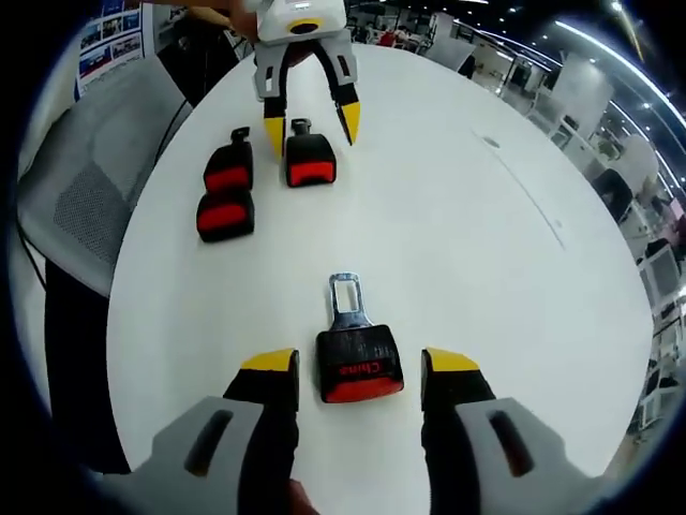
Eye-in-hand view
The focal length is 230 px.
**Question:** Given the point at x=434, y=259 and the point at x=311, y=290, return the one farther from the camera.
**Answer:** The point at x=434, y=259

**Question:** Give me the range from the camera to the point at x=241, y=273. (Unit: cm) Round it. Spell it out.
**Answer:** Seventeen centimetres

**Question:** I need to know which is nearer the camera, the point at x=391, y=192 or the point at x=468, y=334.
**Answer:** The point at x=468, y=334

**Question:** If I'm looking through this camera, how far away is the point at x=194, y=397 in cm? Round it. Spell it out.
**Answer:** Eleven centimetres

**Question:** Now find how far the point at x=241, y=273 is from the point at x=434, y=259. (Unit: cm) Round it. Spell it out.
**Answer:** Seventeen centimetres

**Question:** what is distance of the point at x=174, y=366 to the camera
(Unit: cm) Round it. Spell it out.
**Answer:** Twelve centimetres

